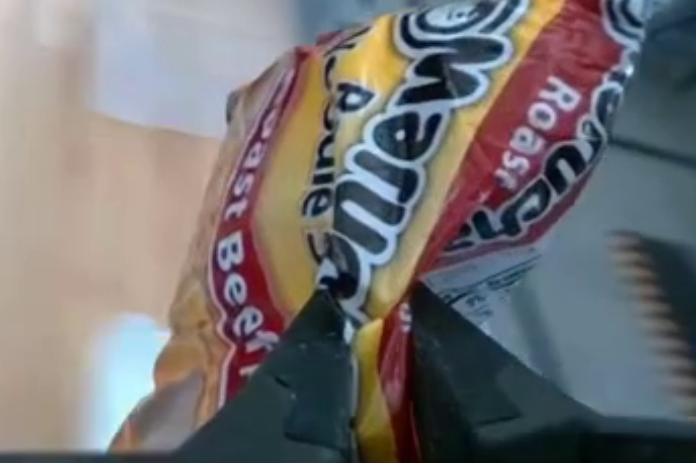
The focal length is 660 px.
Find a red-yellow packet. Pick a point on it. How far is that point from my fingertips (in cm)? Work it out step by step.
Where the fingertips would meet: at (345, 326), depth ≈ 10.9 cm
Red-yellow packet: at (415, 142), depth ≈ 10.1 cm
Forward = object depth - fingertip depth = 10.1 - 10.9 = -0.8 cm
Right of the fingertips ≈ 1.0 cm
Down from the fingertips ≈ -2.9 cm
Straight-line distance = √(forward² + right² + down²) = √((-0.8)² + 1.0² + (-2.9)²) = 3.2 cm
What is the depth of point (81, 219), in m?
0.378
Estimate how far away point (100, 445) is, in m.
0.318
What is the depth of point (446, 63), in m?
0.105
